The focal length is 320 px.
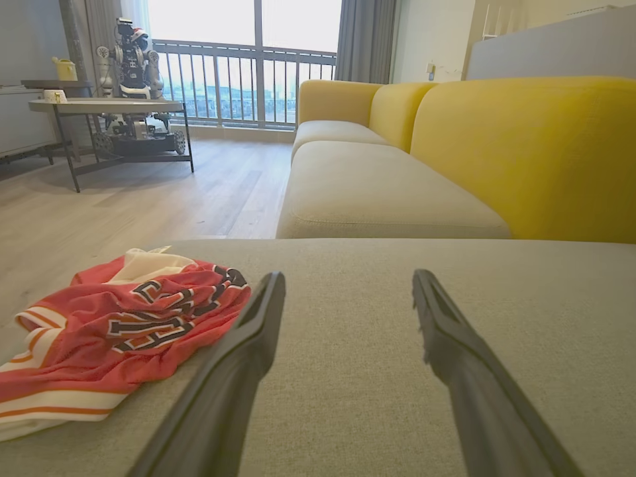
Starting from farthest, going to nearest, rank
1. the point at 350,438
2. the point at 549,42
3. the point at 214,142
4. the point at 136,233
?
the point at 214,142, the point at 136,233, the point at 549,42, the point at 350,438

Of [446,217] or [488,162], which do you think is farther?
[488,162]

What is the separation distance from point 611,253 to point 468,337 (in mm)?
647

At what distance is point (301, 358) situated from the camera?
0.284 meters

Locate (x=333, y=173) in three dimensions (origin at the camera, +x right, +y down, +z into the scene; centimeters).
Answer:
(5.0, -20.0, 100.5)

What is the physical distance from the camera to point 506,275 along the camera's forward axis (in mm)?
413

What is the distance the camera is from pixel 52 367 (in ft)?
0.770

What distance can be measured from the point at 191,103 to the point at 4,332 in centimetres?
353.8

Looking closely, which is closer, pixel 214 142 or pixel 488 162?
pixel 488 162

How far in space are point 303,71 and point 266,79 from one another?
0.429 meters

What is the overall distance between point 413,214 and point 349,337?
503 mm

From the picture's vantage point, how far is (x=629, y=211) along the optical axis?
67.7 centimetres

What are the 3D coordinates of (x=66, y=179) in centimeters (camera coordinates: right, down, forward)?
(-155.2, -36.7, 211.3)

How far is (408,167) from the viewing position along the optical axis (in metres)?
1.165

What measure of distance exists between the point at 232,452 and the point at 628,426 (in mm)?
326

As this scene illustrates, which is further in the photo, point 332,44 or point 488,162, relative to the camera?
point 332,44

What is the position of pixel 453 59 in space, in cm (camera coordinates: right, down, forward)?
(81.1, -107.3, 190.0)

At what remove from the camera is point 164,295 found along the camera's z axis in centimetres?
28.9

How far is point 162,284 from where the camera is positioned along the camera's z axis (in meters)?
0.291

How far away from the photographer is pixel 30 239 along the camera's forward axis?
4.423ft

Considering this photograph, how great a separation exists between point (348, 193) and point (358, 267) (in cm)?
42.6

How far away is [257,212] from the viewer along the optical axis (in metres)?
1.730

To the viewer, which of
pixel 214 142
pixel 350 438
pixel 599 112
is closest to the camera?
pixel 350 438
